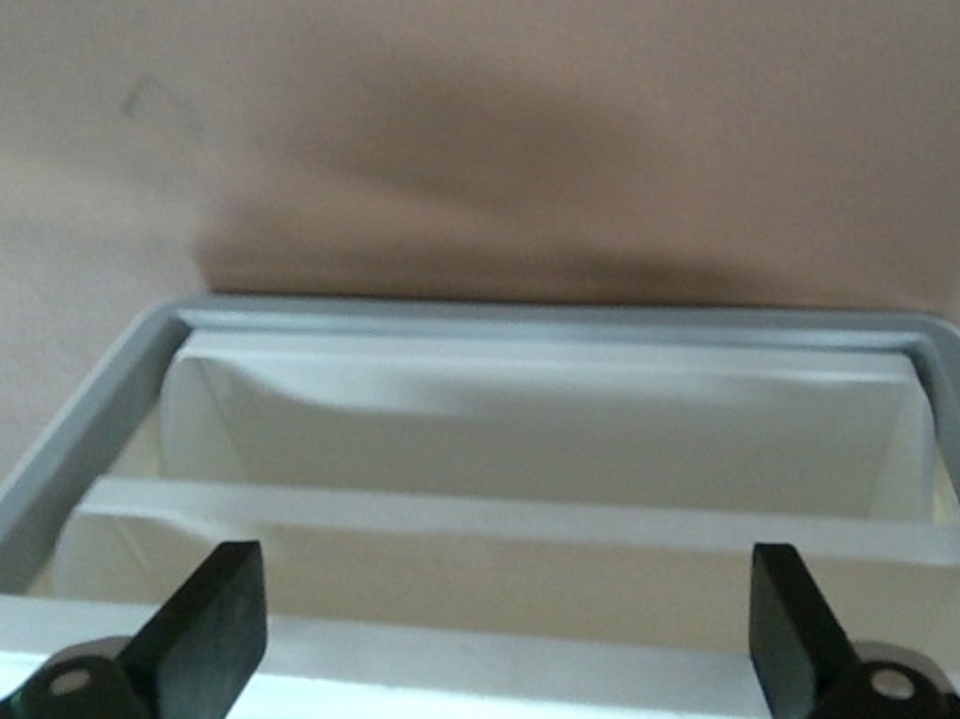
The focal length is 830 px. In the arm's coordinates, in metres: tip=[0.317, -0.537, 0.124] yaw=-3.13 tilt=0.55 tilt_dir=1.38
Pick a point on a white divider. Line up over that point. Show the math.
White divider: pixel (506, 419)
Where the gripper would land: (575, 228)
Offset right in the image ≈ -0.024 m
Offset up in the image ≈ -0.069 m
Image right, in the arm's axes = (cos(yaw), sin(yaw)) = (cos(-3.13), sin(-3.13)) = (-1.000, -0.012)
Image up, in the arm's axes = (-sin(yaw), cos(yaw)) = (0.012, -1.000)
Move = offset right × image right + offset up × image up = -0.024 × (-1.000, -0.012) + (-0.069) × (0.012, -1.000) = (0.023, 0.069) m
New position = tip + move = (0.317, -0.537) + (0.023, 0.069) = (0.340, -0.468) m
Length of the move = √(0.023² + 0.069²) = 0.073 m
Lined up before moving (within 0.02 m)? 0.073 ≥ 0.02, so no
